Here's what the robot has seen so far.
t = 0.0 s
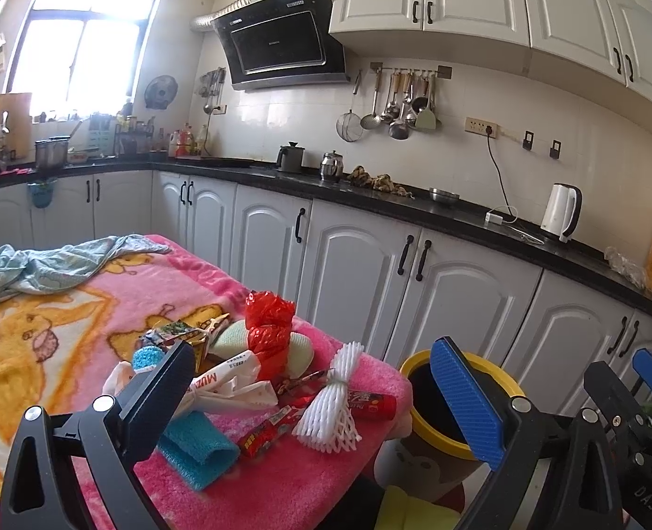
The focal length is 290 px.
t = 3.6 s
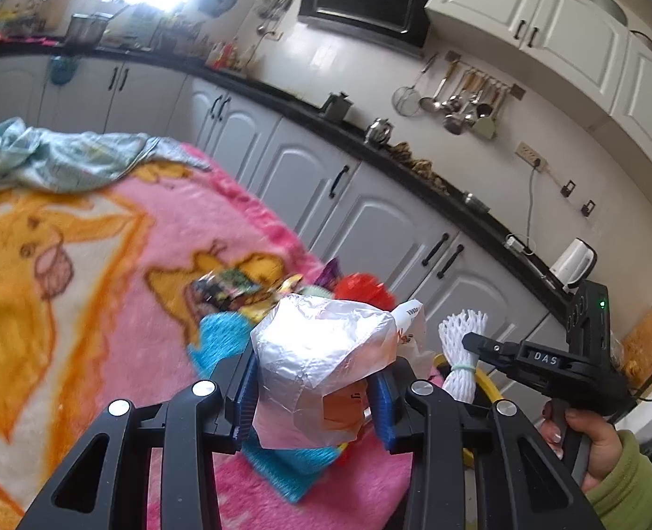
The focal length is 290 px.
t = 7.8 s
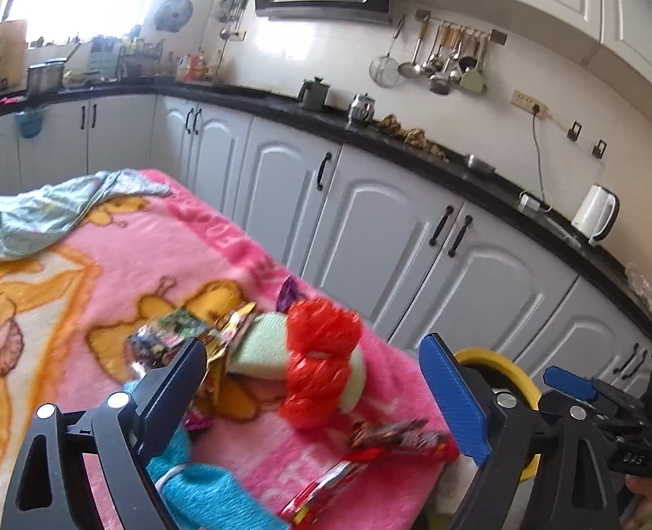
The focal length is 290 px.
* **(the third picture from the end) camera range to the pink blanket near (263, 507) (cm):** 17.8
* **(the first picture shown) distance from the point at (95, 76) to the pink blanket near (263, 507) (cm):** 249.2
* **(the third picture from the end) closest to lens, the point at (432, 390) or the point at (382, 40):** point at (432, 390)
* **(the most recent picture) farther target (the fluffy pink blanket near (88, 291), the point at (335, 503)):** fluffy pink blanket near (88, 291)
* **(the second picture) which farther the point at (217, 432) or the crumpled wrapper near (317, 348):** crumpled wrapper near (317, 348)
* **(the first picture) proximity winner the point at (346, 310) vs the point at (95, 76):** point at (346, 310)
